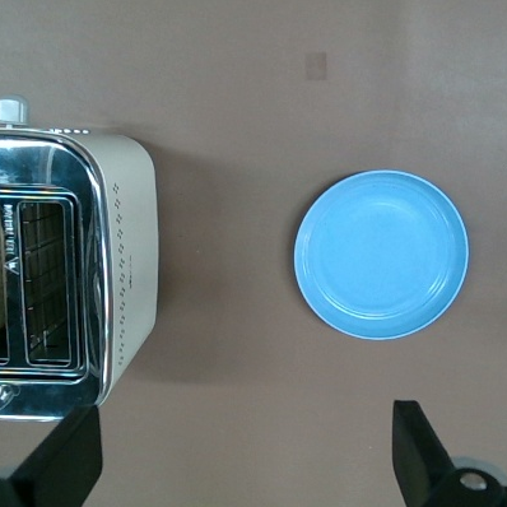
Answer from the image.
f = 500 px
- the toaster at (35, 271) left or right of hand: Left
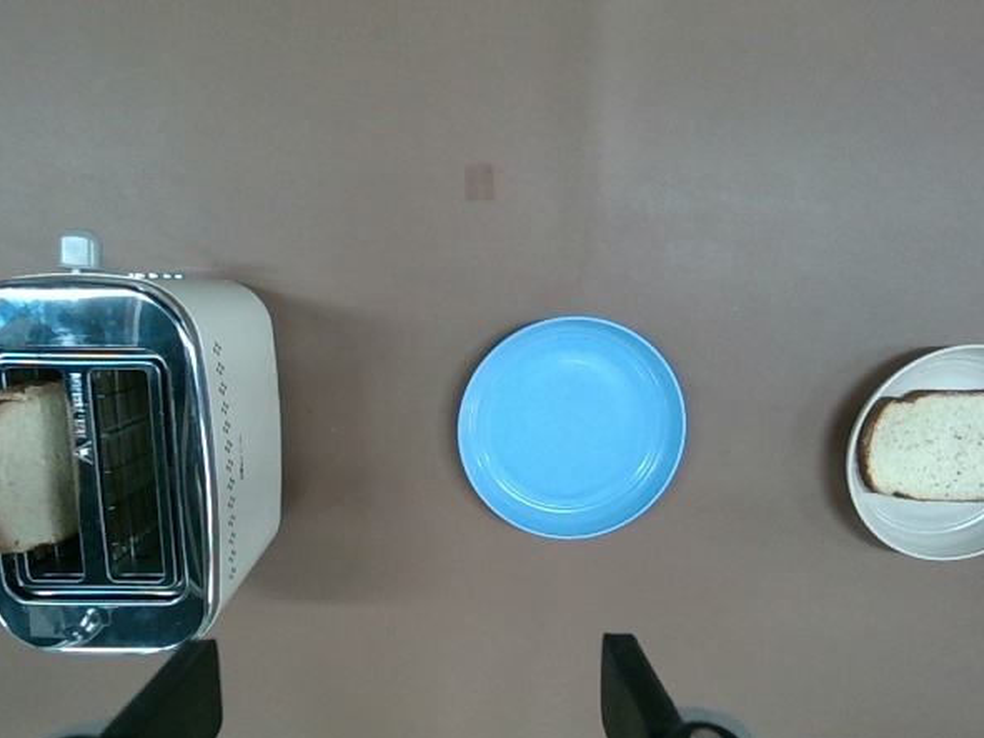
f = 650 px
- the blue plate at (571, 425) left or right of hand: Right
